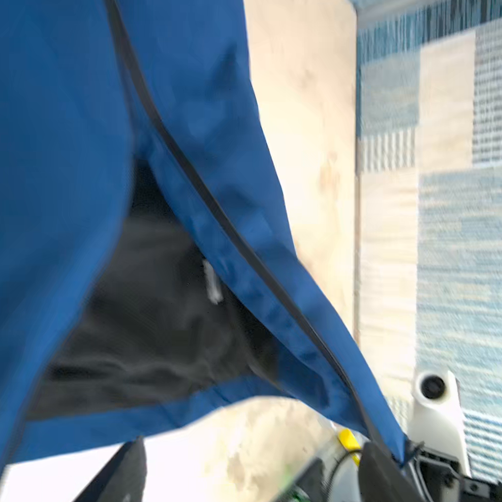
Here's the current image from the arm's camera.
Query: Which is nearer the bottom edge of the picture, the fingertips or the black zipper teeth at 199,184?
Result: the fingertips
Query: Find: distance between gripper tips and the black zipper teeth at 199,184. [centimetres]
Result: 17.7
